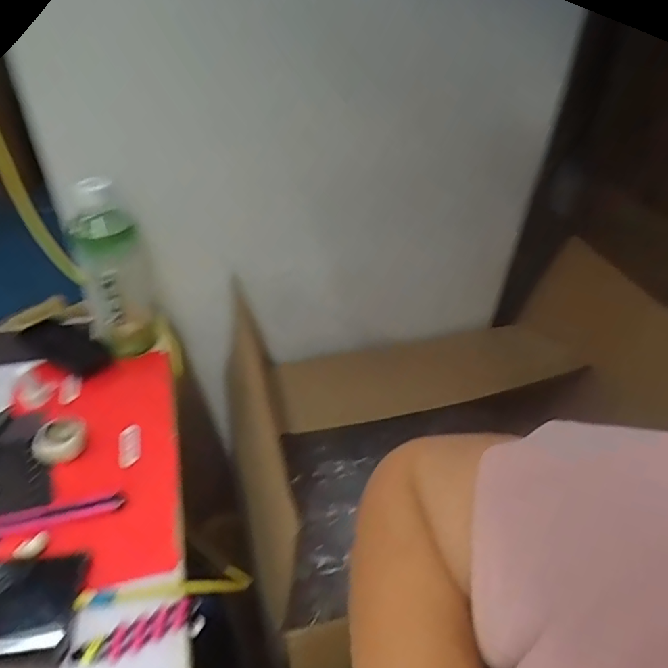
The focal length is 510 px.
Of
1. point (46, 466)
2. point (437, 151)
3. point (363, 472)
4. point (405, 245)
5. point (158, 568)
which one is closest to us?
point (158, 568)

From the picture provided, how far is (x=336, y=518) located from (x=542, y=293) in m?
0.452

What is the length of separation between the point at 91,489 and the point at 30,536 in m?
0.060

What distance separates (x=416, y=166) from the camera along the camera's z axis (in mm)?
746

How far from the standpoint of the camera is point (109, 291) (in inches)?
21.41

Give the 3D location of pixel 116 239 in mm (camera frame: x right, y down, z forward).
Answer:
(-219, -96, 517)

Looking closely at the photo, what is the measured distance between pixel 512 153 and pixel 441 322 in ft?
1.423

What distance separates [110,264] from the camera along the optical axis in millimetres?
524

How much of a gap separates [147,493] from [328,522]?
0.336 m

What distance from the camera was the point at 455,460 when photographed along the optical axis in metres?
0.309

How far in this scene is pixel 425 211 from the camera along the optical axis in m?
0.830

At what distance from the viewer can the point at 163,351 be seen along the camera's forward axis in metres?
0.630

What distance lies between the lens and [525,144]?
2.143ft

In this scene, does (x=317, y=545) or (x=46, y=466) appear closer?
(x=46, y=466)

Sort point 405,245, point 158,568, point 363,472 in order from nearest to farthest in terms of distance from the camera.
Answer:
point 158,568, point 363,472, point 405,245

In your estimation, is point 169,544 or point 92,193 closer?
point 169,544

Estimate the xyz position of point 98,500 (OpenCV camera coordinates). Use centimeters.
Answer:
(-20.9, 14.8, 45.5)

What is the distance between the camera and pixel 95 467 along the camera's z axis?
0.491 m

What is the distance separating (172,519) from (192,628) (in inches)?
3.56

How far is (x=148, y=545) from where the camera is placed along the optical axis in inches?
16.86

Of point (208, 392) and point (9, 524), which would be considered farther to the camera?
point (208, 392)

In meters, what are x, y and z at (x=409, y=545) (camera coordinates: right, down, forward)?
(0.044, 0.124, 0.299)

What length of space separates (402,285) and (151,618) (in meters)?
0.762
